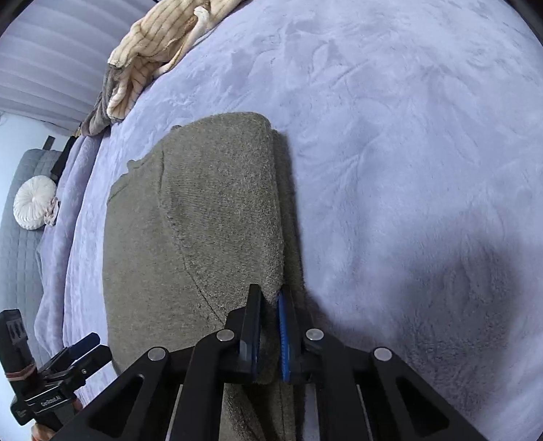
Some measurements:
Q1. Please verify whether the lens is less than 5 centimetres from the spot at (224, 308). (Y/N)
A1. N.

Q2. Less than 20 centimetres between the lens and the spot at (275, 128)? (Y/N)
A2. Y.

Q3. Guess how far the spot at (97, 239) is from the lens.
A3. 33.8 centimetres.

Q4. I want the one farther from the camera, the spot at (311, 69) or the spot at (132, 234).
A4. The spot at (132, 234).

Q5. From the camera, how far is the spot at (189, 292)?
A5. 12.5 centimetres.

